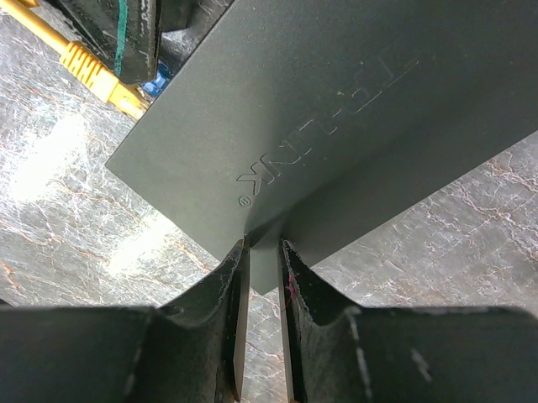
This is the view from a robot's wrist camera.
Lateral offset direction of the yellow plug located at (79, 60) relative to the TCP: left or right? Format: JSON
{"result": "left"}

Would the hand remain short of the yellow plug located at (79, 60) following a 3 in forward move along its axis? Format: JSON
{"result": false}

